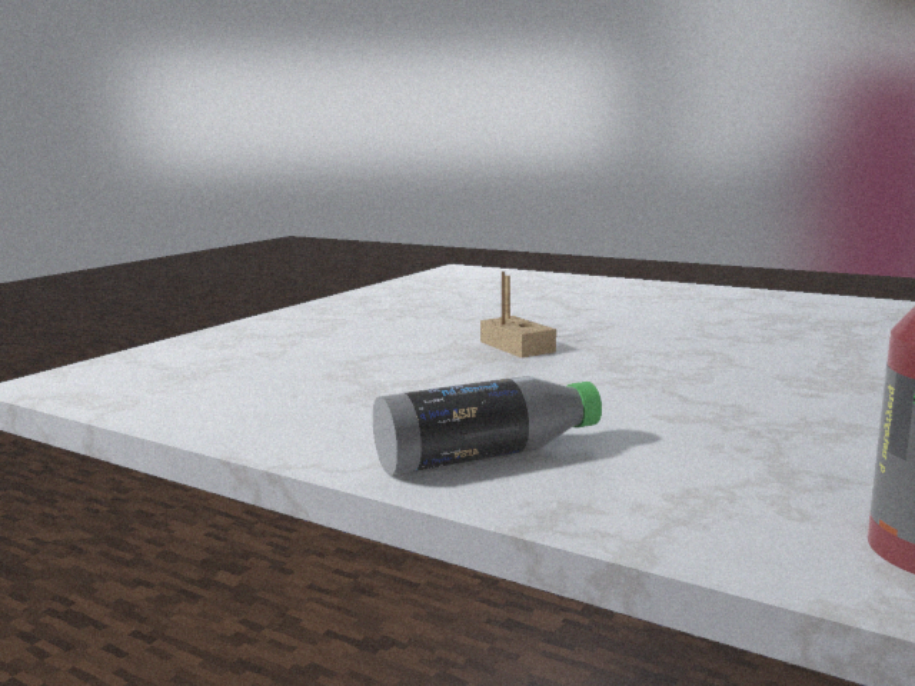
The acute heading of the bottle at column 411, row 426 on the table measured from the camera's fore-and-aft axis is 68 degrees.
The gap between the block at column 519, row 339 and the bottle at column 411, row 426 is 19.4 cm.
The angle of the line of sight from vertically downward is 76 degrees.
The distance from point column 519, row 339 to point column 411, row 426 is 29.4 cm.
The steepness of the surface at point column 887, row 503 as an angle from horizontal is 90 degrees.
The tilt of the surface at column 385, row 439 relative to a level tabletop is 90 degrees.
